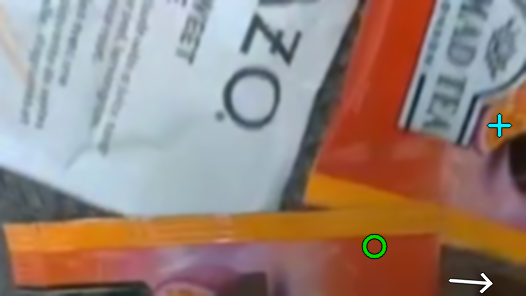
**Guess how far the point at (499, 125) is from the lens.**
98 mm

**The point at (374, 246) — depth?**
104 mm

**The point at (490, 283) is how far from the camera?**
98 mm

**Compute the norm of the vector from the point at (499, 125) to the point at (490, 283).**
26 mm

